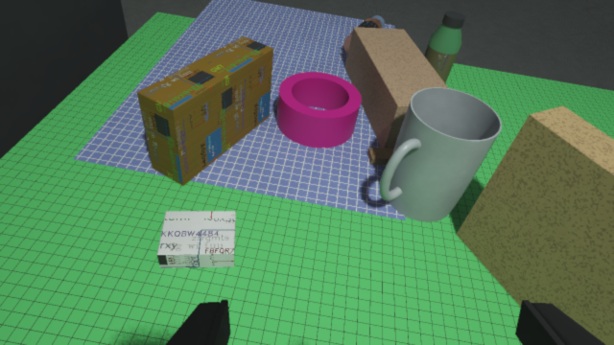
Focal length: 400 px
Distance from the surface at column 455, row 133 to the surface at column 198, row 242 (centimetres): 30.1
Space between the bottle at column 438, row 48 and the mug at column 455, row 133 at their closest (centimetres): 19.5
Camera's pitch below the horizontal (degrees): 43
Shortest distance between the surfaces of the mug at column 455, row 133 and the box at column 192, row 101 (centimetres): 17.9
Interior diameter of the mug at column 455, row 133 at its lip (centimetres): 8.6
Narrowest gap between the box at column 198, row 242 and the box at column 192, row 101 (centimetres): 5.4
